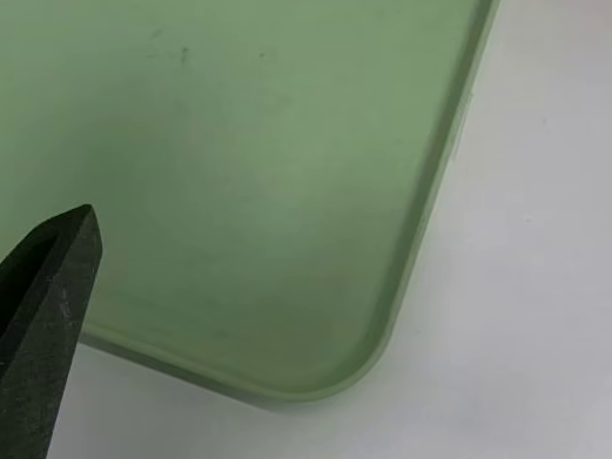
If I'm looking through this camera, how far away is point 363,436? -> about 26.3 centimeters
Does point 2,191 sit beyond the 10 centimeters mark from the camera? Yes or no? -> yes
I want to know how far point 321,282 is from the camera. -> about 27.6 centimeters
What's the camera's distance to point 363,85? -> about 30.2 centimeters
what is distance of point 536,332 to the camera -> about 27.7 centimeters
